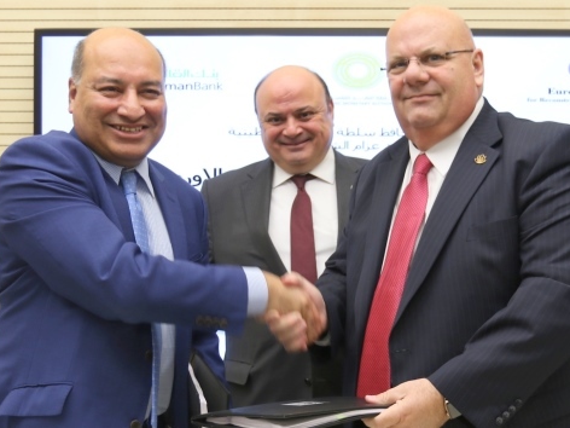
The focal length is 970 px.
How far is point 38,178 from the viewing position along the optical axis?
6.72 feet

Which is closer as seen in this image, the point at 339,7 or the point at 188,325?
the point at 188,325

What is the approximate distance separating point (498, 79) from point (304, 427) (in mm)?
2746

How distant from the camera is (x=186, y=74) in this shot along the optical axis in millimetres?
4259

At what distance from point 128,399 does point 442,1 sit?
2.89m

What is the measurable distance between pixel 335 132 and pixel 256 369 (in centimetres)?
142

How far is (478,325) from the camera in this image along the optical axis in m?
2.09

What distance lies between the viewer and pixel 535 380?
1.98 m

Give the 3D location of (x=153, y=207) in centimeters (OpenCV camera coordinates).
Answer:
(-32, -2, 235)

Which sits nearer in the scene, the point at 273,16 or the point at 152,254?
the point at 152,254

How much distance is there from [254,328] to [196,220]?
0.85m

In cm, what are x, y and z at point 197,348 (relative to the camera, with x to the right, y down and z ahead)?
(-22, 35, 248)

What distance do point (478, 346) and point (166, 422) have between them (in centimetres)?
77

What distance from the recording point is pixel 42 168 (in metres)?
2.07

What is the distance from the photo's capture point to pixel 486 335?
2.02 meters

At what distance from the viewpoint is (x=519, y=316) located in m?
1.97

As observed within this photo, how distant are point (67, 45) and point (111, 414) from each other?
2.59 m

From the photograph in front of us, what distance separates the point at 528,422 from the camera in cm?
205

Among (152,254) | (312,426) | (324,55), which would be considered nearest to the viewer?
(312,426)

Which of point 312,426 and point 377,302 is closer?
point 312,426

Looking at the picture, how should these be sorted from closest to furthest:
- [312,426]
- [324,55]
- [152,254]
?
[312,426] → [152,254] → [324,55]

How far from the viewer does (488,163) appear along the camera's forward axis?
215 centimetres

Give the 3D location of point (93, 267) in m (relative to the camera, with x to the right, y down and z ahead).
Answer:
(-0.39, 0.11, 1.97)
